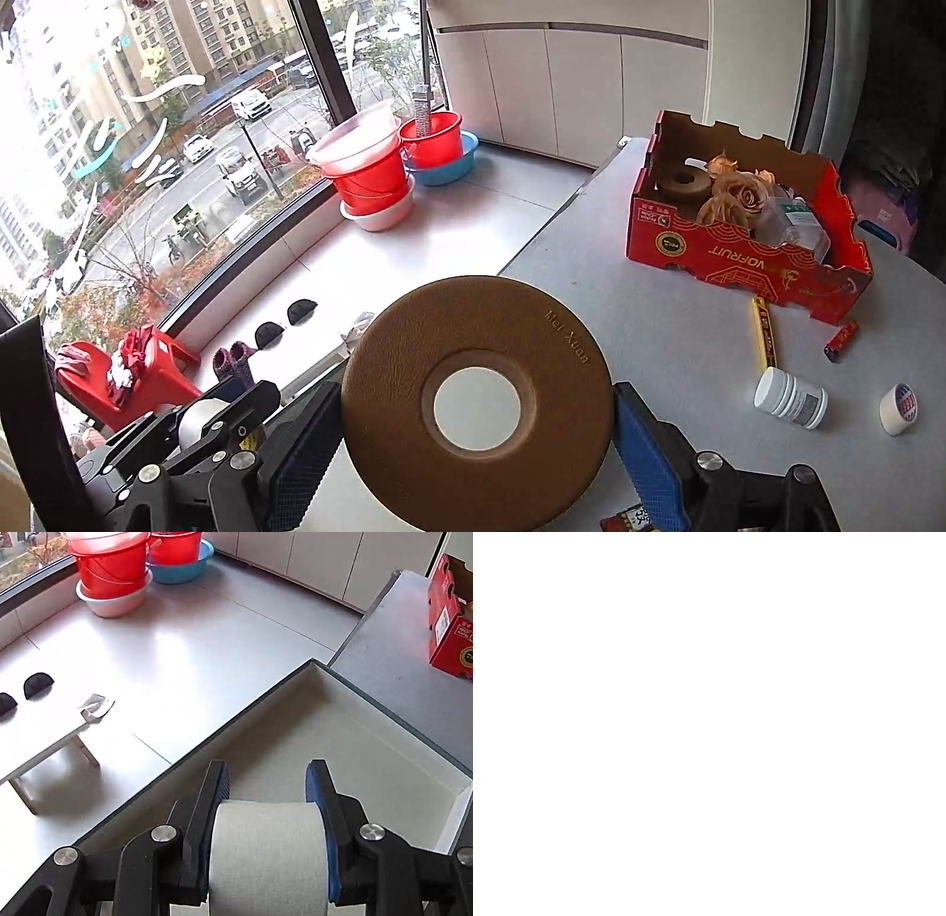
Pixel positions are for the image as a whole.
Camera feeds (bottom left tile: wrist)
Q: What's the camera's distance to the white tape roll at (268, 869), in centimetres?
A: 7.7 cm
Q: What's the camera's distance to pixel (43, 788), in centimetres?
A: 79.6 cm
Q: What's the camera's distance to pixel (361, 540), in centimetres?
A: 105.5 cm
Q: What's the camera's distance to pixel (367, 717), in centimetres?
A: 30.3 cm
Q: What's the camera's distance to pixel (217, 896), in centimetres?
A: 7.5 cm
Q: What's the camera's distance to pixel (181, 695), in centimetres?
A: 103.1 cm
